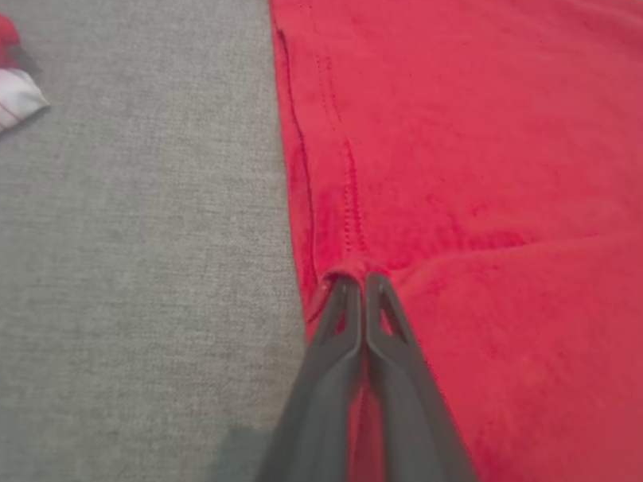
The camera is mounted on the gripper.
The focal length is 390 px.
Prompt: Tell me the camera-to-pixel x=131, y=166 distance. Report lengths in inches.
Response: 5.5

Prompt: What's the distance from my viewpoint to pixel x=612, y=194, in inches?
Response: 5.9

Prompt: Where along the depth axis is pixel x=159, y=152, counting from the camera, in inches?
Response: 5.6

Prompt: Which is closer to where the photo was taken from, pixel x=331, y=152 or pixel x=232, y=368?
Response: pixel x=232, y=368

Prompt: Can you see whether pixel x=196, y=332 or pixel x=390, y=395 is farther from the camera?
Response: pixel x=196, y=332

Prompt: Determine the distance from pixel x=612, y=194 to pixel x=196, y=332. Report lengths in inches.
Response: 6.6

